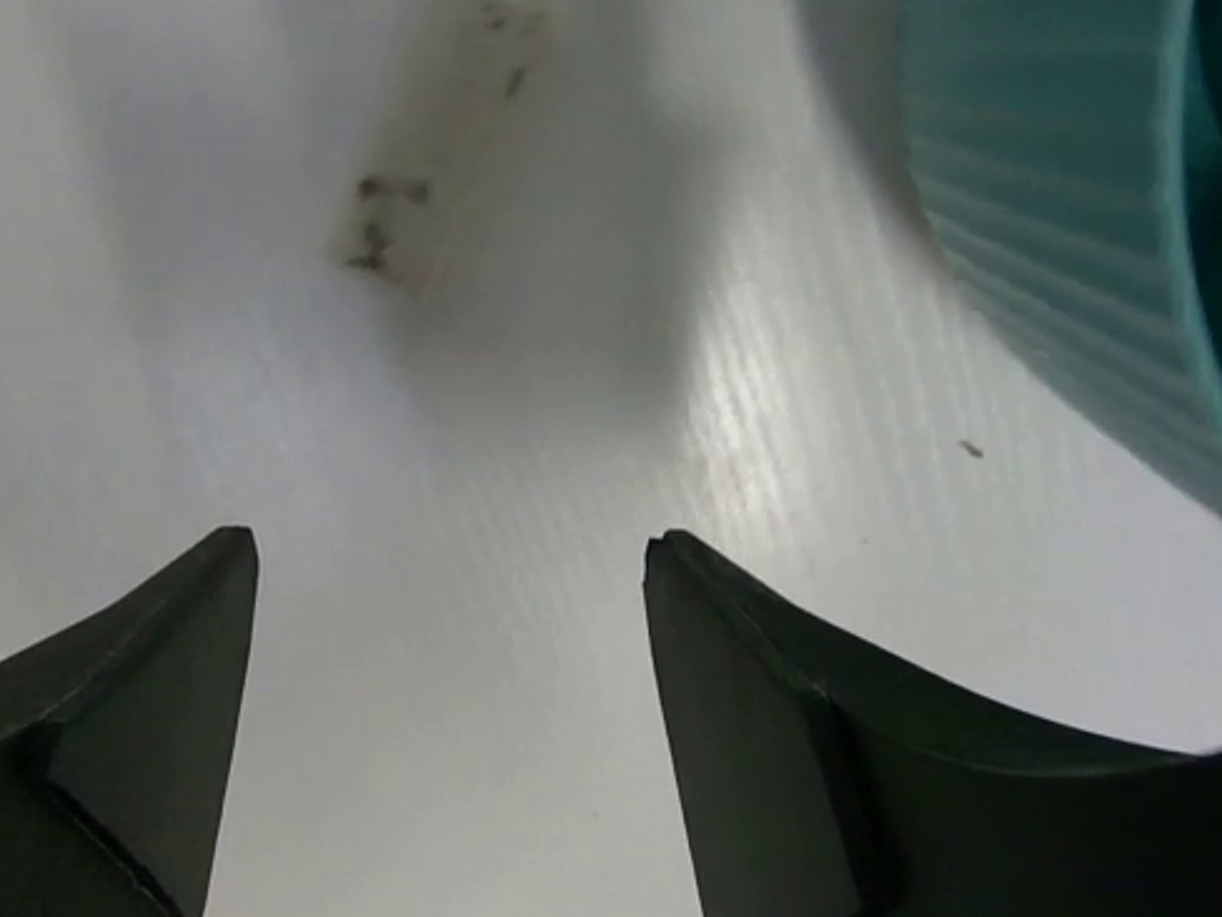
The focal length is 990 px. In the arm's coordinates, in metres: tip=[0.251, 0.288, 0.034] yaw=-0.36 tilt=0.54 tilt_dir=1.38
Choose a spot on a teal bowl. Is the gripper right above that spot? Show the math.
Teal bowl: at (1075, 71)
Where the gripper would land: (474, 428)
Error right in the picture ≈ 0.068 m
Error up in the picture ≈ 0.068 m
Picture right, in the arm's axes = (cos(yaw), sin(yaw)) = (cos(-0.36), sin(-0.36)) = (0.936, -0.352)
Picture up, in the arm's axes = (-sin(yaw), cos(yaw)) = (0.352, 0.936)
Move = error right × picture right + error up × picture up = 0.068 × (0.936, -0.352) + 0.068 × (0.352, 0.936) = (0.088, 0.040) m
Target = tip + move = (0.251, 0.288) + (0.088, 0.040) = (0.339, 0.328) m
Distance to move = √(0.088² + 0.040²) = 0.097 m
Lined up (within 0.02 m)? 0.097 ≥ 0.02, so no
